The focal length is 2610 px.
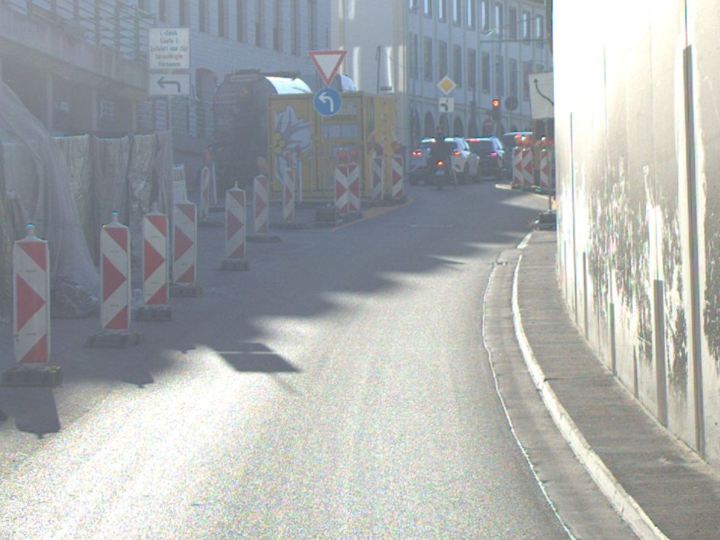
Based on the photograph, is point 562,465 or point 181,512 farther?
point 562,465

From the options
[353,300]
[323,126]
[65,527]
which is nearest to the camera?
[65,527]

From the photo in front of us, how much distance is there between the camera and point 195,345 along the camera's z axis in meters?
25.9

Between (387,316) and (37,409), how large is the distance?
10739 mm

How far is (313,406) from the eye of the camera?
65.1 feet

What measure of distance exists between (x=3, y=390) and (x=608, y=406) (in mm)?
5095

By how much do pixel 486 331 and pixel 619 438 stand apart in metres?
11.5

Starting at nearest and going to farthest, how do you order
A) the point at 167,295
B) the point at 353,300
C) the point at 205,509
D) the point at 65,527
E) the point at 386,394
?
the point at 65,527, the point at 205,509, the point at 386,394, the point at 167,295, the point at 353,300

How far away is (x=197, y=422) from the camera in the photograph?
18.4m

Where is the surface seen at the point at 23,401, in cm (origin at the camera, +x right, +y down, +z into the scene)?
(-259, 101, 2004)

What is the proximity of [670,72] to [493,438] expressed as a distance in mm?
2687

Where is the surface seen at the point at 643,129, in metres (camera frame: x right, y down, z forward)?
(2.13, -1.06, 19.80)

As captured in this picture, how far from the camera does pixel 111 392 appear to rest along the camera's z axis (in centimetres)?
2094

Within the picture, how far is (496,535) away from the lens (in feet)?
42.2

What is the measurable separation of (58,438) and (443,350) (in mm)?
8783

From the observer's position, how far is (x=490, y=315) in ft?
99.0

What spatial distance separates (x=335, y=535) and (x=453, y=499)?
161cm

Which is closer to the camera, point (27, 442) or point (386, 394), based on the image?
point (27, 442)

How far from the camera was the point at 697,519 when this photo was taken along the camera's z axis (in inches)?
498

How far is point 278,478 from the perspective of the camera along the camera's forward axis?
15195 mm

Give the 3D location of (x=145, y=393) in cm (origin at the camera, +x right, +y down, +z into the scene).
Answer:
(-171, 97, 2083)

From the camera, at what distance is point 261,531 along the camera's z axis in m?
12.9

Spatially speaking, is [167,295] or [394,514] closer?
[394,514]
